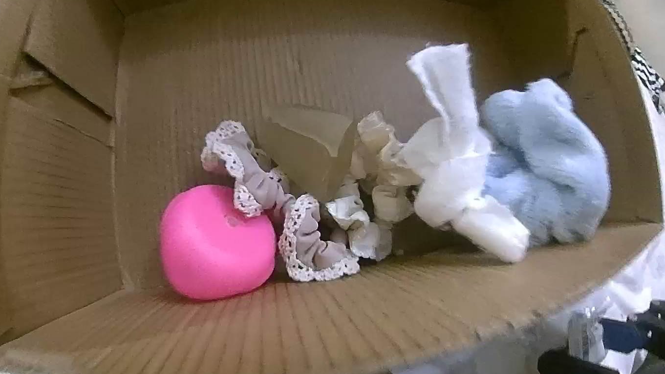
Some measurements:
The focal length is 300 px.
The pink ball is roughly 4.1 centimeters across.
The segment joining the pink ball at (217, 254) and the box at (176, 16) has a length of 15.5 centimeters.
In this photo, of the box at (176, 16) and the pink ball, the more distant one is the box.
